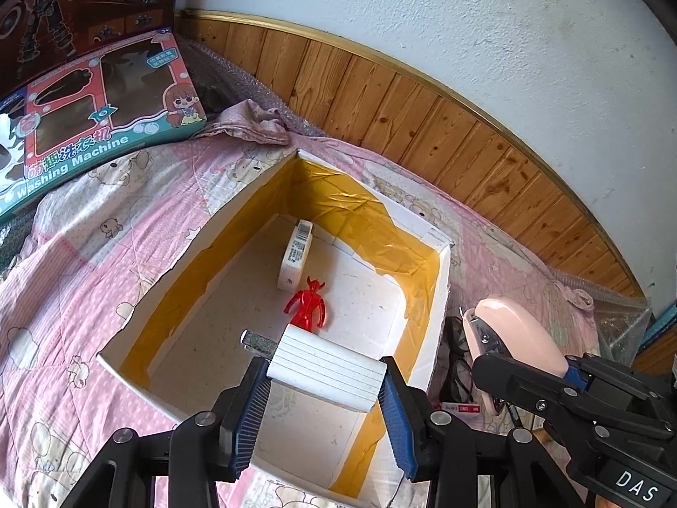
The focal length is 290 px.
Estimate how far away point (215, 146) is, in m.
0.437
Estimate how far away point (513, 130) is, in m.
0.421
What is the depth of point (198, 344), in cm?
28.7
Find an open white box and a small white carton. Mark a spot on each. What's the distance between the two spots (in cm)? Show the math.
Open white box: pixel (439, 271), depth ≈ 31.5 cm
Small white carton: pixel (296, 255), depth ≈ 31.9 cm
Difference across the image ≈ 16.8 cm
Depth difference = 31.9 - 31.5 = 0.4 cm
Straight-line distance = sqrt(difference across the image^2 + depth difference^2) = sqrt(16.8^2 + 0.4^2) = 16.8 cm
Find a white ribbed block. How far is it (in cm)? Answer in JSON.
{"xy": [330, 374], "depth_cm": 10.2}
